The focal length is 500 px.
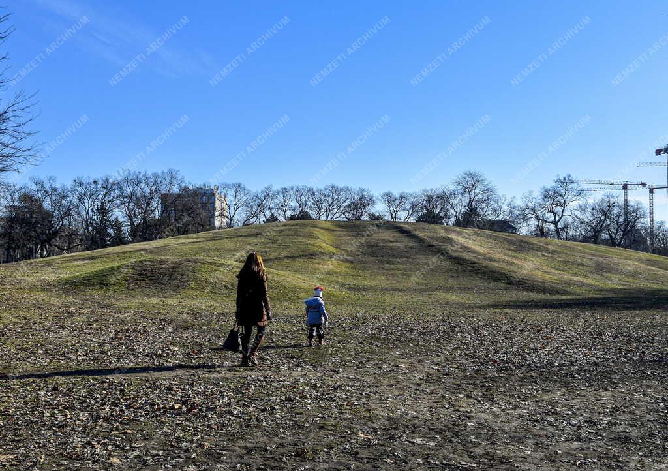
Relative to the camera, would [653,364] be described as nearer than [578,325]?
Yes

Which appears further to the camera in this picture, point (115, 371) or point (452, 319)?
point (452, 319)

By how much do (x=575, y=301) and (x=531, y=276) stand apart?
1427 centimetres

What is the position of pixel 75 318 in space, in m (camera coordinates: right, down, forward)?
(-10.61, 3.42, 20.70)

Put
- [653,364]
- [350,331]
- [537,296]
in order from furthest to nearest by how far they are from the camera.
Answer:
[537,296] > [350,331] > [653,364]

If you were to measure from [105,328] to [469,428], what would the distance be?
14.9 metres

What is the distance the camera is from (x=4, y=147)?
61.6ft

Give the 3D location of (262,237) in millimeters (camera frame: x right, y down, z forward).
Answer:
(-9559, 218, 67375)

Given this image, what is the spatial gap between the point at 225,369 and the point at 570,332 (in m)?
15.2

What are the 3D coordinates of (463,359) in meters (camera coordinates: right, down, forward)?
(3.78, 3.63, 14.70)

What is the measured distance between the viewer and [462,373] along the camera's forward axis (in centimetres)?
1284

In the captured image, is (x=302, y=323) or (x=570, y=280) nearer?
(x=302, y=323)

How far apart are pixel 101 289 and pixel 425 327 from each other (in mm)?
20230

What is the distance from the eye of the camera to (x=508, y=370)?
13297 millimetres

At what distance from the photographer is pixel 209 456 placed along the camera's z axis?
22.0 feet

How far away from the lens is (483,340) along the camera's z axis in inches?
722

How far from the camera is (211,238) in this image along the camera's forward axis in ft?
226

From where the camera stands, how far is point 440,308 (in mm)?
30266

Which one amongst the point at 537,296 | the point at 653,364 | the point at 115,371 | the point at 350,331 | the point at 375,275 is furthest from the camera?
the point at 375,275

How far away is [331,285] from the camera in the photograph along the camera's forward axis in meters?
41.0

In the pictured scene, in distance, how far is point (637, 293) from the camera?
43.5 m

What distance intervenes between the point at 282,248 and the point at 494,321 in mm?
37388

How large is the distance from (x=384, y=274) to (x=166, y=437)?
43434 mm
